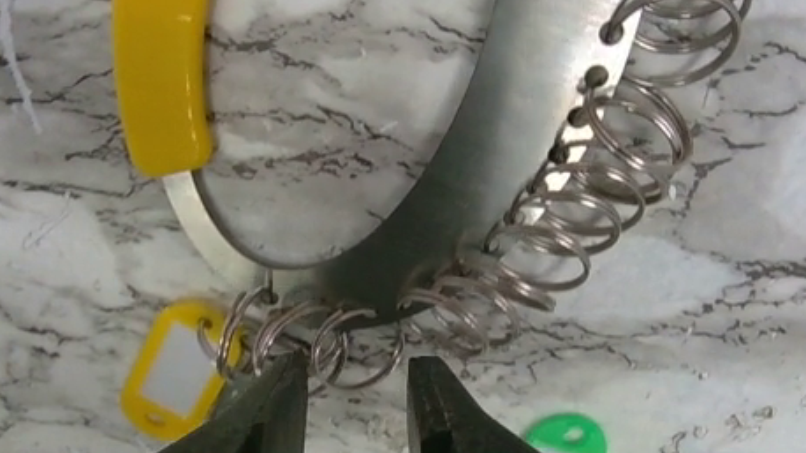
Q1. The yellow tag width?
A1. 2 cm

